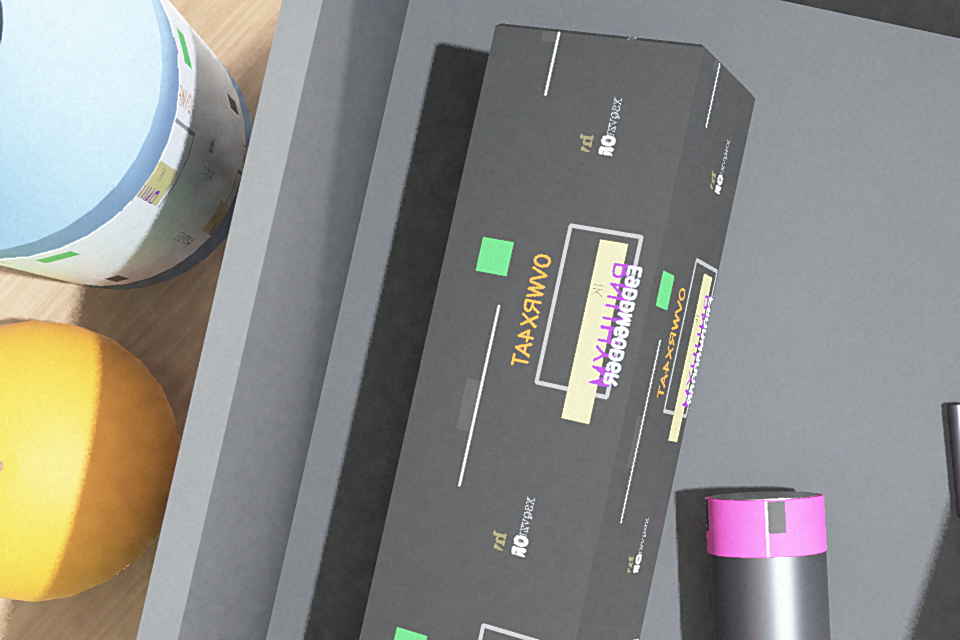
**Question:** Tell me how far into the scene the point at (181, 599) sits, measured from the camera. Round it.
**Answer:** The estimated depth of the point at (181, 599) from the camera is 0.24 m.

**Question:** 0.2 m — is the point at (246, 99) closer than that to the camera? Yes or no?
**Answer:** no

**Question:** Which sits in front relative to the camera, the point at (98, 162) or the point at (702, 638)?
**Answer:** Of the point at (98, 162) and the point at (702, 638), the lower depth value goes to the point at (98, 162).

